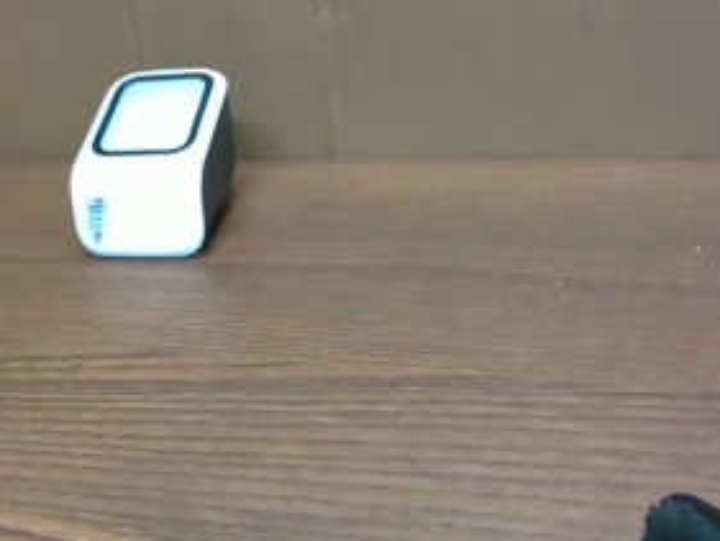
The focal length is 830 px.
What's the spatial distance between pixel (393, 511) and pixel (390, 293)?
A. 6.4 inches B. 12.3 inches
A. 6.4 inches
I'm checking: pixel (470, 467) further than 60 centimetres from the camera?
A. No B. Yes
A. No
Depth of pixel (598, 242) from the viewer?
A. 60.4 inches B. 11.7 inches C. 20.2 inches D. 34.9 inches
C. 20.2 inches
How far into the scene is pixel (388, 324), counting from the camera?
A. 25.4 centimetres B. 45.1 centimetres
B. 45.1 centimetres
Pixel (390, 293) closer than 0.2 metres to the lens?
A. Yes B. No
B. No
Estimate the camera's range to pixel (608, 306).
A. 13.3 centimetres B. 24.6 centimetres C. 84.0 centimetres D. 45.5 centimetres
D. 45.5 centimetres
